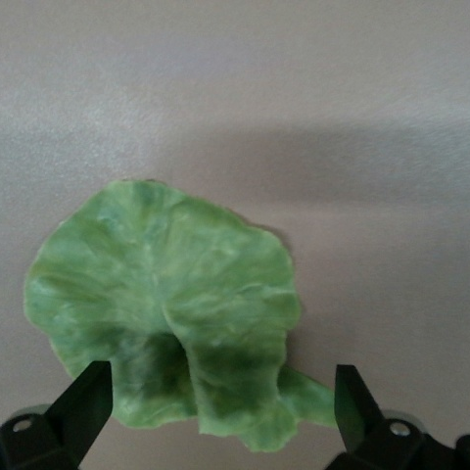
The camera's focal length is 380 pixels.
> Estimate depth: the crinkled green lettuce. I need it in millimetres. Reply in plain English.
The crinkled green lettuce sits about 149mm away.
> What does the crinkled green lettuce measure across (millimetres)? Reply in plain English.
About 128mm.
